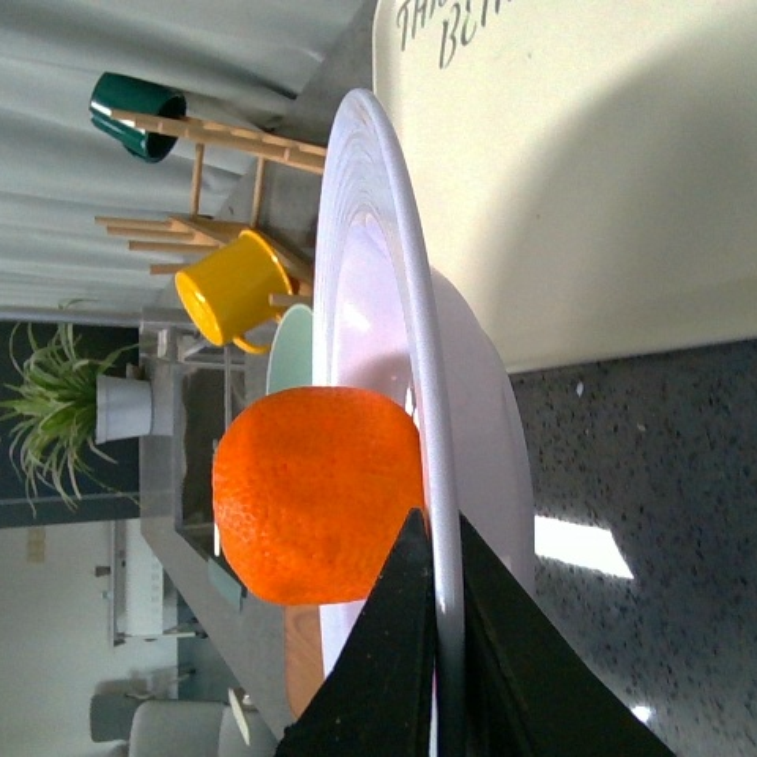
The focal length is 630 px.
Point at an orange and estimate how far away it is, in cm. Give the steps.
Position in the image: (319, 464)
Edge pixels: (318, 387), (318, 603)
Size in pixels = 603 - 387 = 216 px
Real size ≈ 5.7 cm
Depth = focal length × real size / size in pixels = 630 × 5.7 / 216 = 16.6 cm
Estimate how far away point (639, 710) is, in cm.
22.9
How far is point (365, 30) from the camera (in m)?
0.45
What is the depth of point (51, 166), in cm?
72.1
